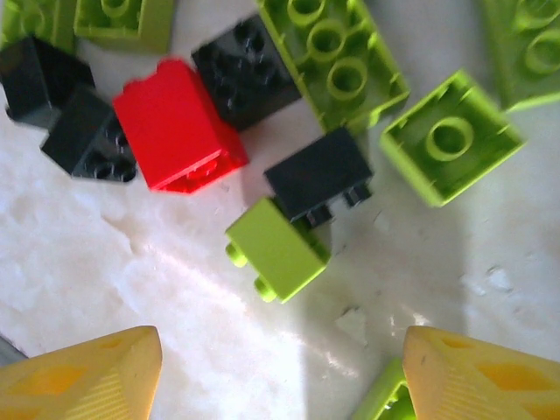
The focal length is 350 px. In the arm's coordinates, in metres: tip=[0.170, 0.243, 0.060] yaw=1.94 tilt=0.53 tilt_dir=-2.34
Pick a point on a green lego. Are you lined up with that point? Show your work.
Green lego: pixel (456, 136)
Spot straight below the gripper: (310, 301)
Offset right in the picture ~ 0.052 m
Offset up in the picture ~ 0.061 m
Picture right, in the arm's axes = (cos(yaw), sin(yaw)) = (cos(1.94), sin(1.94)) = (-0.361, 0.933)
Picture up, in the arm's axes = (-sin(yaw), cos(yaw)) = (-0.933, -0.361)
Move = offset right * picture right + offset up * picture up = 0.052 * (-0.361, 0.933) + 0.061 * (-0.933, -0.361) = (-0.076, 0.026) m
New position = tip + move = (0.170, 0.243) + (-0.076, 0.026) = (0.094, 0.269) m
Length of the move = sqrt((-0.076)**2 + 0.026**2) = 0.080 m
Lined up (within 0.02 m)? 0.080 >= 0.02, so no
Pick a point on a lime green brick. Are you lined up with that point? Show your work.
Lime green brick: pixel (47, 19)
Spot straight below the gripper: (310, 301)
Offset right in the picture ~ -0.118 m
Offset up in the picture ~ 0.127 m
Picture right, in the arm's axes = (cos(yaw), sin(yaw)) = (cos(1.94), sin(1.94)) = (-0.361, 0.933)
Picture up, in the arm's axes = (-sin(yaw), cos(yaw)) = (-0.933, -0.361)
Move = offset right * picture right + offset up * picture up = -0.118 * (-0.361, 0.933) + 0.127 * (-0.933, -0.361) = (-0.076, -0.156) m
New position = tip + move = (0.170, 0.243) + (-0.076, -0.156) = (0.094, 0.087) m
Length of the move = sqrt((-0.076)**2 + (-0.156)**2) = 0.174 m
Lined up (within 0.02 m)? 0.174 >= 0.02, so no
